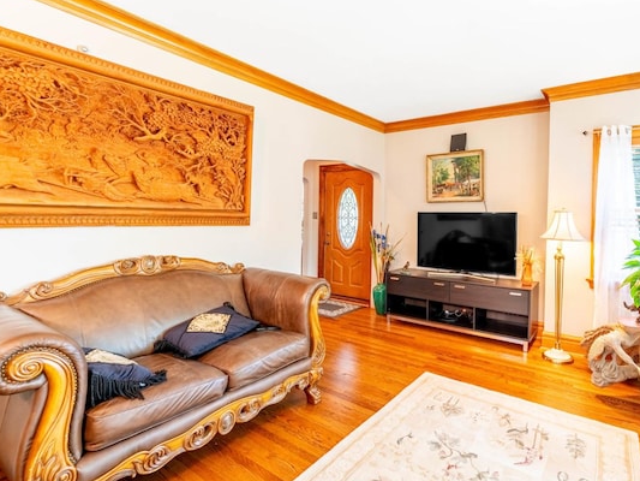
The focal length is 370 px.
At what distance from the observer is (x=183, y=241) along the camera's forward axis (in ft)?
9.26

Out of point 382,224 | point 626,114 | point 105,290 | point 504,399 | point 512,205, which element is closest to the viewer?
point 105,290

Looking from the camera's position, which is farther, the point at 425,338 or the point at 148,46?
the point at 425,338

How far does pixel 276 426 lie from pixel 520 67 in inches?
131

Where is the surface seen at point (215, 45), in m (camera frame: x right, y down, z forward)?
(-0.80, -1.49, 2.77)

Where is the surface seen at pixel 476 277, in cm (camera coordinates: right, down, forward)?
(174, 40, 413)

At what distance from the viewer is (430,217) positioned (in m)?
4.43

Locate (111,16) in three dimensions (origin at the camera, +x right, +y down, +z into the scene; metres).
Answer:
(-1.31, -1.41, 2.29)

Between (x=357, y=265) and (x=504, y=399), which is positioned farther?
(x=357, y=265)

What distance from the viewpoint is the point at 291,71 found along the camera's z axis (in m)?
3.24

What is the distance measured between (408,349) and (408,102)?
2.62m

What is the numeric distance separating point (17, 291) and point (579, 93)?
4.60 metres

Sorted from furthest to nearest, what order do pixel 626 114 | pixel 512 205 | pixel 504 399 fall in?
pixel 512 205, pixel 626 114, pixel 504 399

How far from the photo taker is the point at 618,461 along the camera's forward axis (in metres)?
2.00

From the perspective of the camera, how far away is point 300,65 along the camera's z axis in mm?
3097

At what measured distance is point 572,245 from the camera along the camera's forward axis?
3559 mm

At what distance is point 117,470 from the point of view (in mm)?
1626

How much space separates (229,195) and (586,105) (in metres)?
3.38

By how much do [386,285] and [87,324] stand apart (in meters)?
3.39

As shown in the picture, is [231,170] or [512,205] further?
[512,205]

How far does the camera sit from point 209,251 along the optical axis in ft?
9.83

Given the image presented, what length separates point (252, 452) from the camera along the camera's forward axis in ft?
6.84

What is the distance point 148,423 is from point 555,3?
3.11 metres
